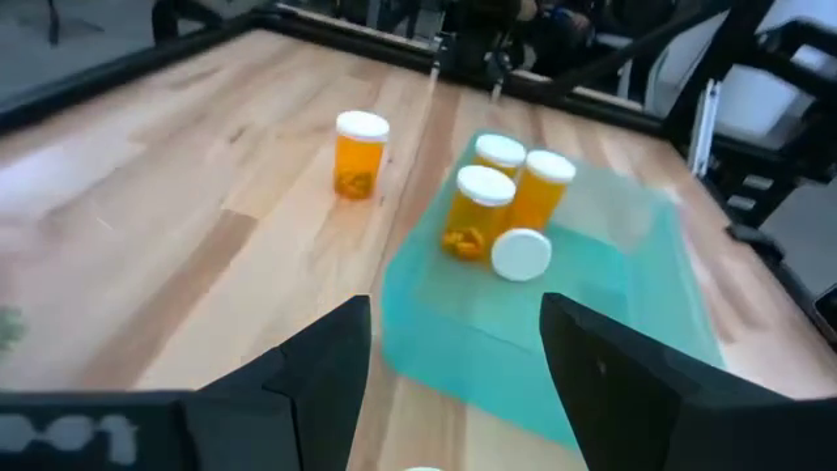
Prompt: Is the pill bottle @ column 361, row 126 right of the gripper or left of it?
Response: left

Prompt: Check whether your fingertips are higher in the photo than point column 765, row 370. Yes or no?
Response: yes

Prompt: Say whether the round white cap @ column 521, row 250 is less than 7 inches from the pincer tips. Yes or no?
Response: no

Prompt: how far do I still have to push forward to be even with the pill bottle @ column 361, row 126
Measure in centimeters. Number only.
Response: 27.1

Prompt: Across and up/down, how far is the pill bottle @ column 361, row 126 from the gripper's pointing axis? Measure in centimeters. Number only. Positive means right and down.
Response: [-6.2, -2.4]

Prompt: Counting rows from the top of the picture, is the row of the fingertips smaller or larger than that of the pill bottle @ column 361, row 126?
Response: larger

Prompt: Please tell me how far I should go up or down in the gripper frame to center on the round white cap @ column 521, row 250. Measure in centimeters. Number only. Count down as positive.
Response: 6.4

